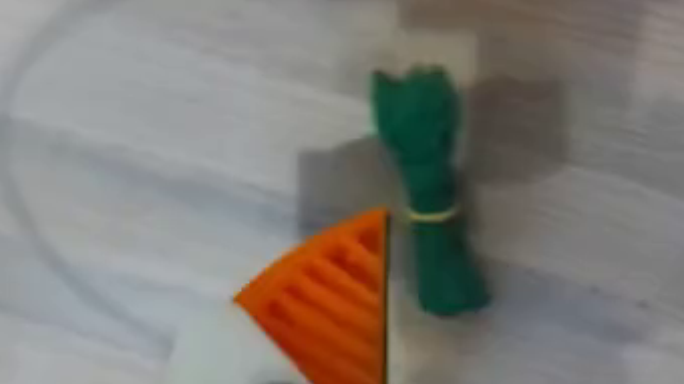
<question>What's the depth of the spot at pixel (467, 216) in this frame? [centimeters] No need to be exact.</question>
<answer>30 cm</answer>
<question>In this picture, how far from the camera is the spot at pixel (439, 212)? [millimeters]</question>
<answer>279 mm</answer>
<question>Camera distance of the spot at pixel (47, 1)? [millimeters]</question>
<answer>309 mm</answer>
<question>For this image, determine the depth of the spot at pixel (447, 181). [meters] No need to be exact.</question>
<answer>0.28 m</answer>
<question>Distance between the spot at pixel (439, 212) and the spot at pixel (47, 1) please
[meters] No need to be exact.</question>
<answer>0.18 m</answer>
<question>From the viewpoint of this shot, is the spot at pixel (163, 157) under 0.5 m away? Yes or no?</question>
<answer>yes</answer>
